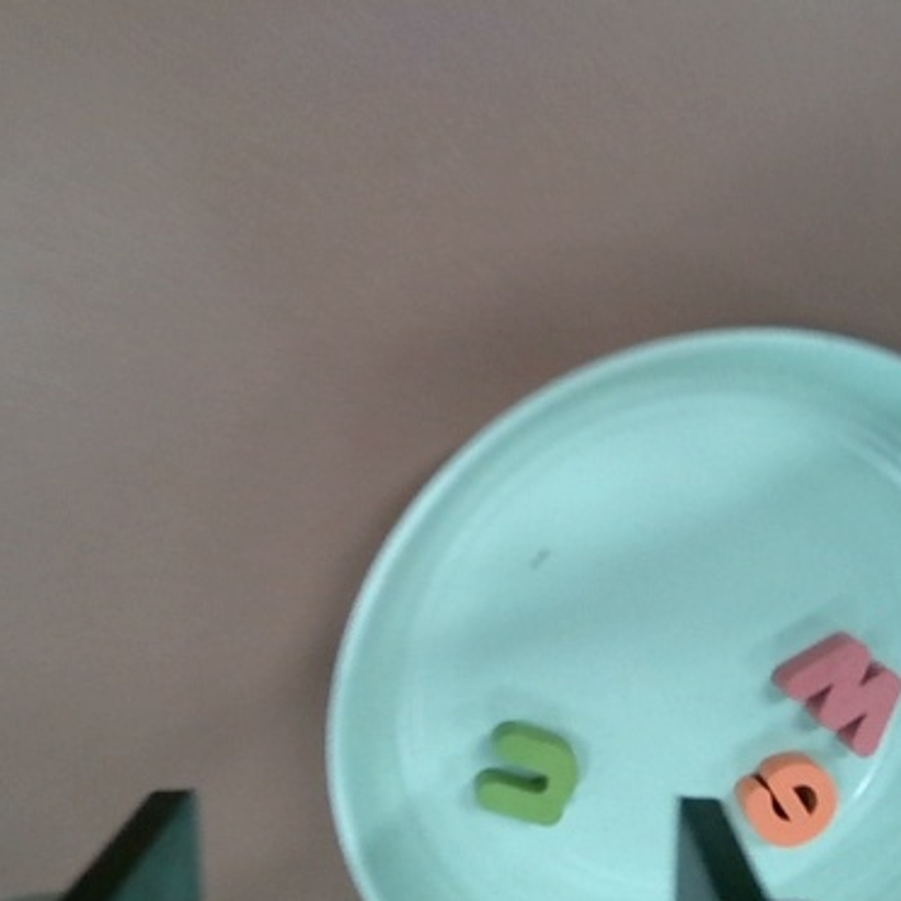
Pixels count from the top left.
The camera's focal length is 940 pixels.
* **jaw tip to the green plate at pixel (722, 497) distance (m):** 0.116
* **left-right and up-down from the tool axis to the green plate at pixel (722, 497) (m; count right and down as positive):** [0.067, -0.048]
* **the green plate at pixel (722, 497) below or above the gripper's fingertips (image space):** above
